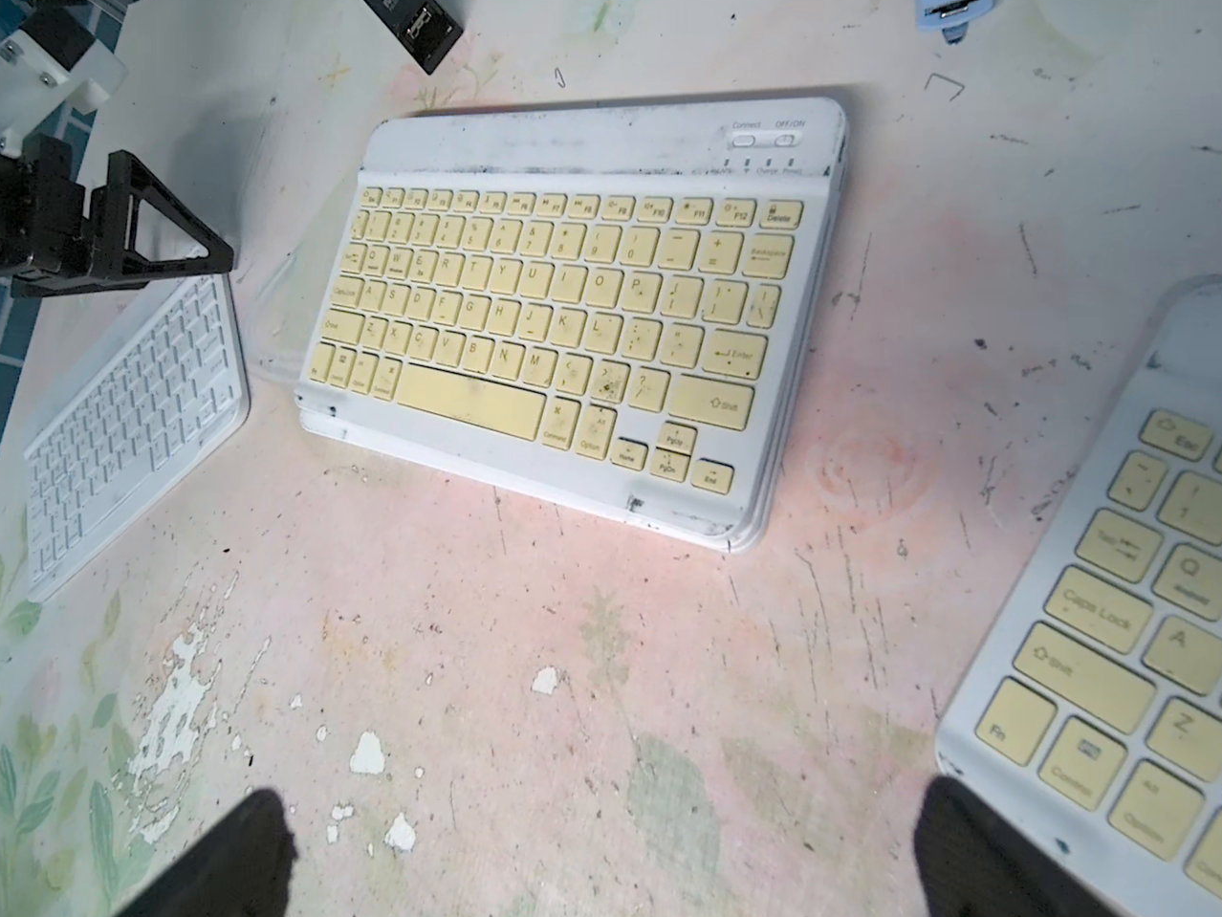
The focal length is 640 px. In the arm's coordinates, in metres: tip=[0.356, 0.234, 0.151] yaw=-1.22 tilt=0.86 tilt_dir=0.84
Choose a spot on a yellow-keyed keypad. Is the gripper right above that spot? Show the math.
Yellow-keyed keypad: at (555, 315)
Spot straight below the gripper: (794, 715)
Gap right in the image ≈ -0.082 m
Gap up in the image ≈ 0.143 m
Image right, in the arm's axes = (cos(yaw), sin(yaw)) = (cos(-1.22), sin(-1.22)) = (0.344, -0.939)
Image up, in the arm's axes = (-sin(yaw), cos(yaw)) = (0.939, 0.344)
Move = gap right * image right + gap up * image up = -0.082 * (0.344, -0.939) + 0.143 * (0.939, 0.344) = (0.106, 0.126) m
Target = tip + move = (0.356, 0.234) + (0.106, 0.126) = (0.462, 0.360) m
Distance to move = sqrt(0.106^2 + 0.126^2) = 0.165 m
Lined up (within 0.02 m)? 0.165 >= 0.02, so no
